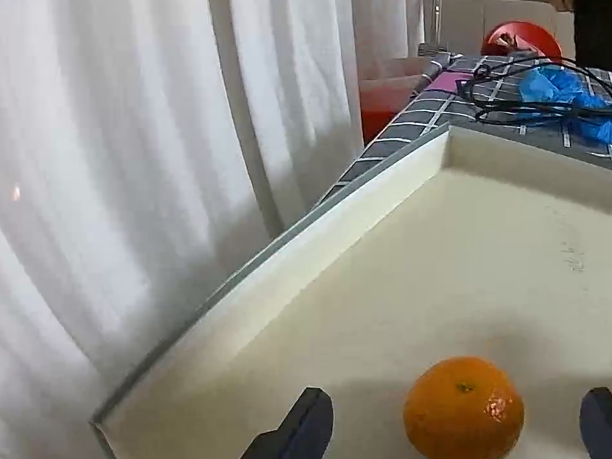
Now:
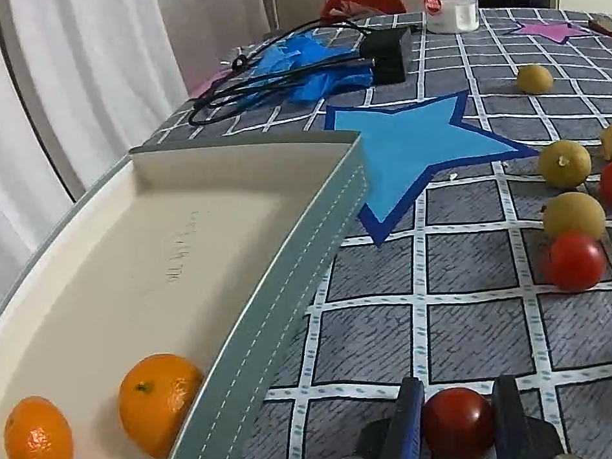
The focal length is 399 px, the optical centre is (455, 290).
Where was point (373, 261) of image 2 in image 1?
out of view
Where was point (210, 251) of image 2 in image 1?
[604, 256]
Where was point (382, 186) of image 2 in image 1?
out of view
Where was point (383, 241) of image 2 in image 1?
out of view
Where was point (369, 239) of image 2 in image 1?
out of view
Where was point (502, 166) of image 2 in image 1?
out of view
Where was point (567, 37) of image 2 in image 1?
out of view
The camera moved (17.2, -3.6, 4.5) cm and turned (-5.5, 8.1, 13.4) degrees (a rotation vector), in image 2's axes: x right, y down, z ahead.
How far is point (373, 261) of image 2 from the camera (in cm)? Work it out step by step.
Match in image 1: out of view, so can't triangulate
Depth by eye: about 17.2 cm
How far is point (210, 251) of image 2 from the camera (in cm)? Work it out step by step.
Match in image 1: (604, 256)
Lens distortion: too large to triangulate
Depth by eye: about 17.8 cm
